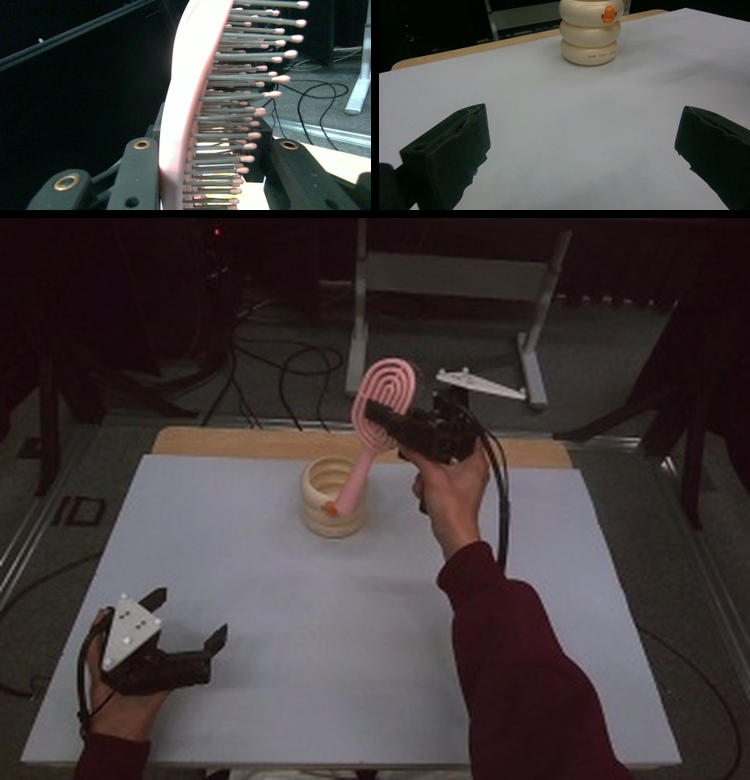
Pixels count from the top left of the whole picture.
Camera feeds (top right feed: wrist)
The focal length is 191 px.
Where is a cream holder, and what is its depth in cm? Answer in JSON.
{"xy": [590, 33], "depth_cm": 28.7}
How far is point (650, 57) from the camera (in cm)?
34.8
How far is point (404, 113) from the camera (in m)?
0.245
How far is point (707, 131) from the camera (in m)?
0.071
